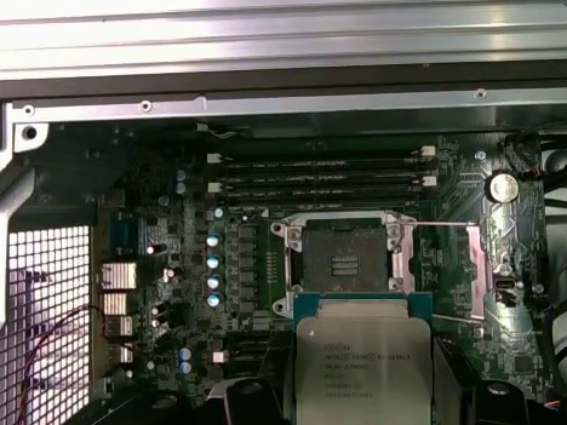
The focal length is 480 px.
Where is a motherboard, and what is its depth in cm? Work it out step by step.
Location: (229, 224)
Endpoints: (101, 265), (546, 262)
Size in the image = √((546 - 101)² + (265 - 262)²) = 445 px
Real size ≈ 30.2 cm
Depth = focal length × real size / size in the image = 480 × 30.2 / 445 = 32.6 cm
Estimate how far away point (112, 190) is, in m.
0.319
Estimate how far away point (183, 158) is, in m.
0.344
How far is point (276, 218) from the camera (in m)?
0.340
